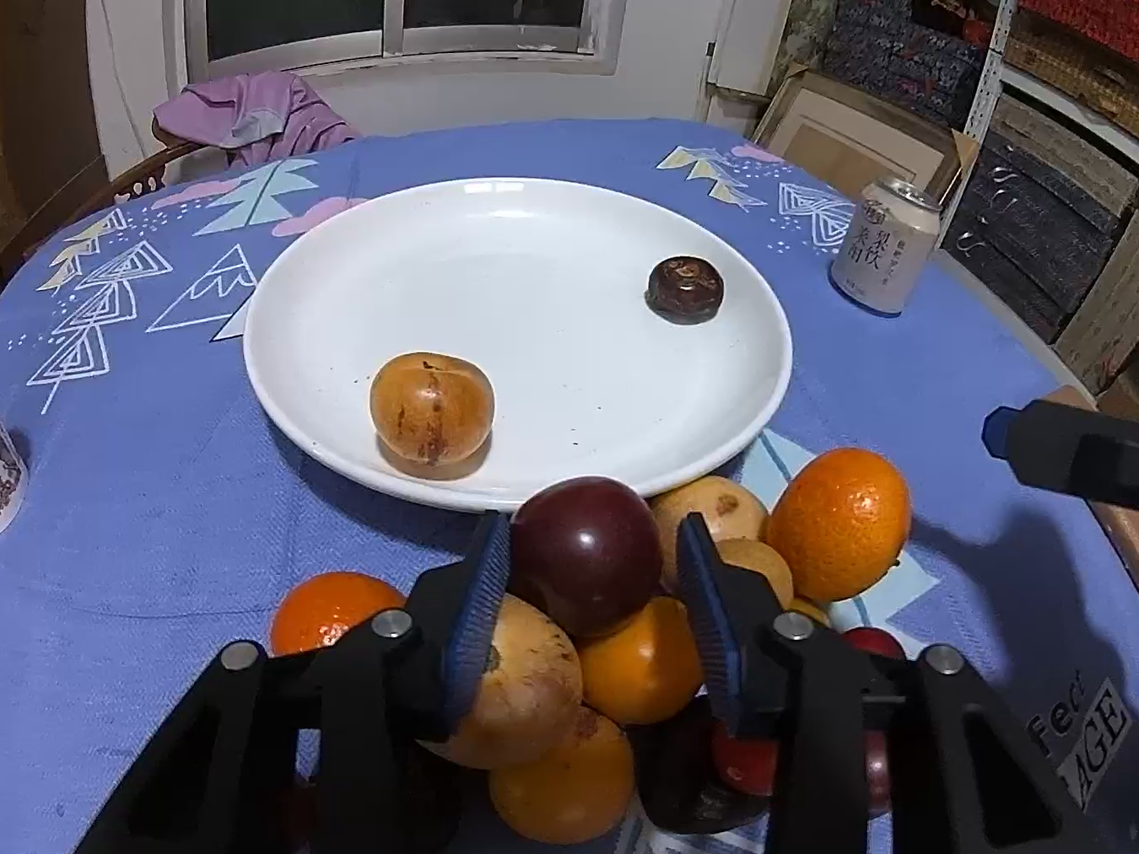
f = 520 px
For a time-of-flight sensor at the lens, would the tan fruit located at (526, 706) or the drink can located at (896, 219) return its echo earlier? Answer the drink can located at (896, 219) or the tan fruit located at (526, 706).
Answer:
The tan fruit.
At a constant speed, which of the tan fruit located at (526, 706) or the drink can located at (896, 219) would the camera reach sooner if heading straight for it?
Answer:
The tan fruit.
Scanning the photo from right to left, which object comes up first: the tan fruit located at (526, 706) or the drink can located at (896, 219)?
Answer:
The drink can.
Would nudging the drink can located at (896, 219) rightward in the camera's view give it more room from the dark wrinkled fruit located at (685, 287)?
Answer:
Yes.
